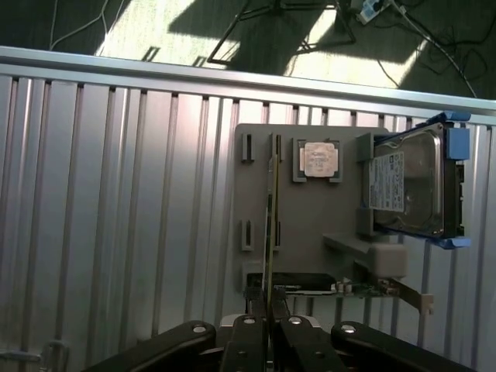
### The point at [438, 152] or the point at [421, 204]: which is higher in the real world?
It's the point at [438, 152].

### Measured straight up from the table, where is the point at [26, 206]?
It's 0.0 inches up.

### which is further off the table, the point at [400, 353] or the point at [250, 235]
The point at [400, 353] is higher.

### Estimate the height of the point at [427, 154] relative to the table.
Its height is 5.6 inches.

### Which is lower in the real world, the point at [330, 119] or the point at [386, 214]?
It's the point at [330, 119].

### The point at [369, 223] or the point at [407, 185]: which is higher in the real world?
The point at [407, 185] is higher.

